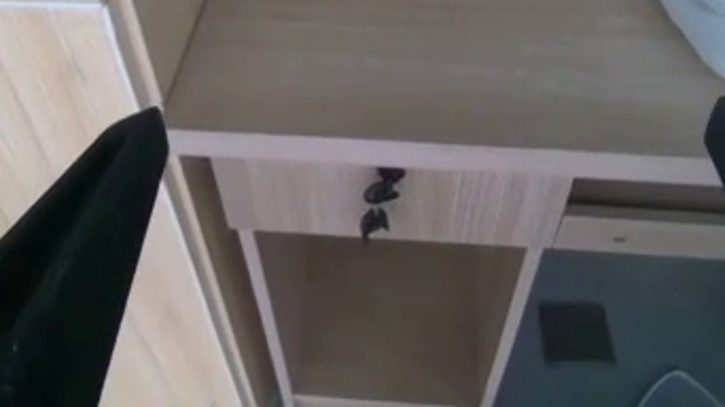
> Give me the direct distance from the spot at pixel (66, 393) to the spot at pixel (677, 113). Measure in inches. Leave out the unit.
19.0
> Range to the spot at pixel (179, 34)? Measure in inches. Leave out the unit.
19.8
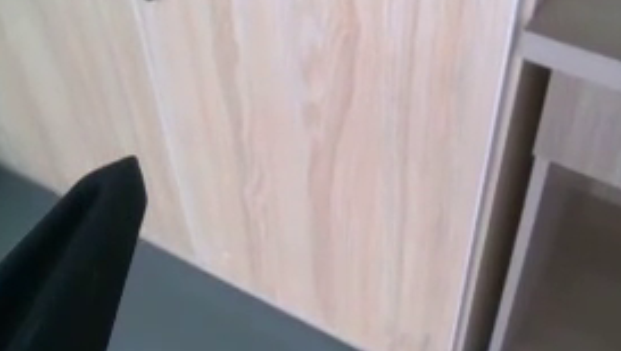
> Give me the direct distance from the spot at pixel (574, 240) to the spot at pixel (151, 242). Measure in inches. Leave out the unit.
25.8
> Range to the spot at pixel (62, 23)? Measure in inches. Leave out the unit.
34.3
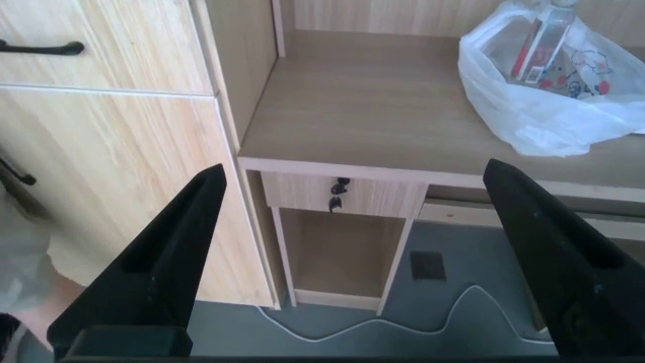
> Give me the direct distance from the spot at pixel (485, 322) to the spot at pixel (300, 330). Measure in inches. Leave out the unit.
20.8
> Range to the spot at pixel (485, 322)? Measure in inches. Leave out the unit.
37.0
